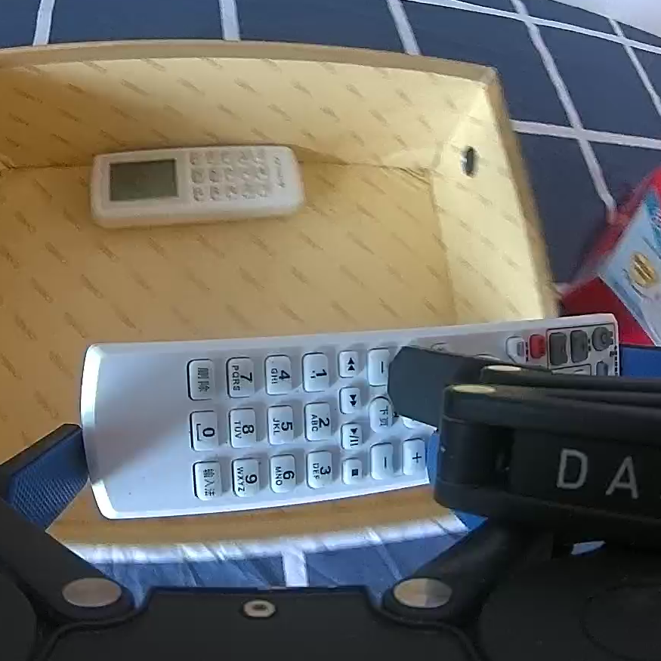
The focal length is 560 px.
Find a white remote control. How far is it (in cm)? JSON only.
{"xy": [190, 427], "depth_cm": 13.3}
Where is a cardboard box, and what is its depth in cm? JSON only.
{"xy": [10, 281], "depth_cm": 32.2}
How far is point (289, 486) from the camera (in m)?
0.134
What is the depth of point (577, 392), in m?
0.077
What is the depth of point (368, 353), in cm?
14.0
